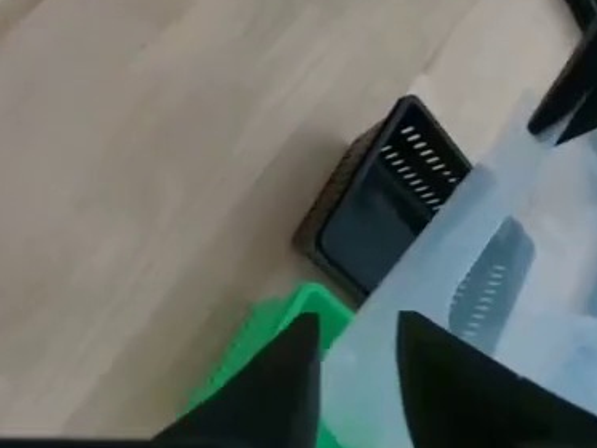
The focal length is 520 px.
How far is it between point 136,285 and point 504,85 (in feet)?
1.129

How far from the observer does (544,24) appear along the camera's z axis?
47.7cm

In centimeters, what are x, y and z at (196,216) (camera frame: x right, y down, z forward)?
(-5.7, -0.4, 28.9)

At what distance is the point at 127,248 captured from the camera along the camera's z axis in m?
0.268

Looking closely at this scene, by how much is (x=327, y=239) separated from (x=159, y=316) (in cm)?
9.8

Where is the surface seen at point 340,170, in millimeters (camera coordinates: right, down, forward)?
(26, -33, 319)

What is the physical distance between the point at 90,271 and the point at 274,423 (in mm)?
221

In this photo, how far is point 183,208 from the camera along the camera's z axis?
0.935 ft

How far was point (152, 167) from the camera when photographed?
27.7 centimetres

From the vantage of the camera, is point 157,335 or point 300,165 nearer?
point 157,335

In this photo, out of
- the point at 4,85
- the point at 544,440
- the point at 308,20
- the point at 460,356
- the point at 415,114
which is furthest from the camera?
the point at 308,20

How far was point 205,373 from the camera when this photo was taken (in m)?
0.287

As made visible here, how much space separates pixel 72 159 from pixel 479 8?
0.342 metres

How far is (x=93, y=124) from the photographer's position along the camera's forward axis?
0.858ft

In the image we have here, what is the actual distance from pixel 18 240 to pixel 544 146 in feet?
0.739

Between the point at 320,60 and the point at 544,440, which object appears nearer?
the point at 544,440

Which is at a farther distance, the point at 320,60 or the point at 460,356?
the point at 320,60

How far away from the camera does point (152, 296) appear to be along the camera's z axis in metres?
0.274

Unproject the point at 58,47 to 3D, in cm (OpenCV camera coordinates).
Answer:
(-11.6, -8.6, 25.5)

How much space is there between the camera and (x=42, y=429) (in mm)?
242

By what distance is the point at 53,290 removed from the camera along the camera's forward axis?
0.248 meters

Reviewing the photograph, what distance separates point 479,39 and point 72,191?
0.337m

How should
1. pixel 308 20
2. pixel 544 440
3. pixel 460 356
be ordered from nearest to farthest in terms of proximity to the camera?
1. pixel 544 440
2. pixel 460 356
3. pixel 308 20
